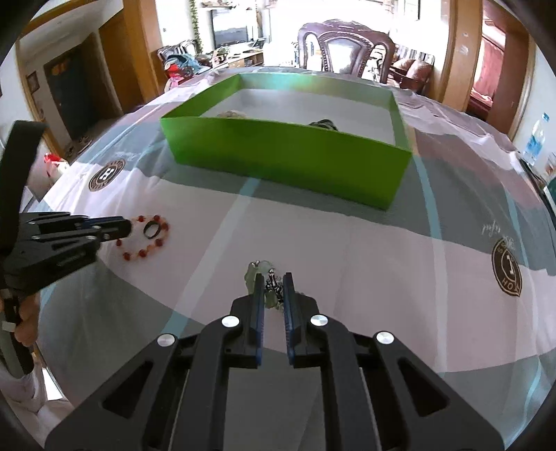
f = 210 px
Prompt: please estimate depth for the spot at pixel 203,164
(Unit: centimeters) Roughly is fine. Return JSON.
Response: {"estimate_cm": 25}

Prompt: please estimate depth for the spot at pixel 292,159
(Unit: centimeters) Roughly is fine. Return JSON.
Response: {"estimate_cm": 20}

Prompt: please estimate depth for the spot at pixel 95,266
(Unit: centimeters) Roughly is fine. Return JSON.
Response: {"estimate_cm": 17}

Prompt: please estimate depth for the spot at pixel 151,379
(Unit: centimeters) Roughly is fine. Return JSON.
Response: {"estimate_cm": 4}

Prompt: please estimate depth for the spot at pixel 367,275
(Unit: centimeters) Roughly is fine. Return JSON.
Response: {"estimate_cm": 16}

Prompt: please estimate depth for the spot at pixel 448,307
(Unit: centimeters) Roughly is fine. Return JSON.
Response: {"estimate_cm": 13}

